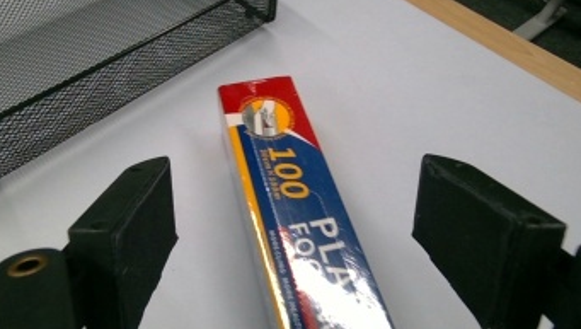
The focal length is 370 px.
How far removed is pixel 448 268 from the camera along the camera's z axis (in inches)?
3.57

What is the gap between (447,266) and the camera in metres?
0.091

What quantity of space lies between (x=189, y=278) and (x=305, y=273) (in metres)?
0.088

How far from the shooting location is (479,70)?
0.356m

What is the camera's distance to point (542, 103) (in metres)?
0.339

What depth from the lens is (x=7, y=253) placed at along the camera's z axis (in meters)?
0.229

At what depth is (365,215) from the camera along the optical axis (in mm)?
267

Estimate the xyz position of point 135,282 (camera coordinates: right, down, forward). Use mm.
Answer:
(-31, 23, 72)

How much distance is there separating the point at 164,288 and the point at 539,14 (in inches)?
68.15

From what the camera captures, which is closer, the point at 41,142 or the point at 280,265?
the point at 280,265

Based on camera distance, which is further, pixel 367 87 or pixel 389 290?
pixel 367 87

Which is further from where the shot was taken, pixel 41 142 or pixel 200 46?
pixel 200 46

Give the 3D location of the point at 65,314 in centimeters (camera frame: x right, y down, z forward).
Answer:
(-3.2, 2.1, 5.1)

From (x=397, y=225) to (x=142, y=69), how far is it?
0.726 ft

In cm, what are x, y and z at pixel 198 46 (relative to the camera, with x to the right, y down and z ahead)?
(-7.8, -10.0, 30.7)

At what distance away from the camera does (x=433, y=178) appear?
0.094 m

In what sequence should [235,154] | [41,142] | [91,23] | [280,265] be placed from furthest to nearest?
1. [91,23]
2. [41,142]
3. [235,154]
4. [280,265]

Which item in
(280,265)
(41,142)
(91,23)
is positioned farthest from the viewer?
(91,23)

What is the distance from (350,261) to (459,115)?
0.198 metres

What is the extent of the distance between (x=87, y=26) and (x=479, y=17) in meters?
0.424

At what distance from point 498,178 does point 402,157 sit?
7.2cm

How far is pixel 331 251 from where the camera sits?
0.191 meters

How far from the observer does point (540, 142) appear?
316 millimetres
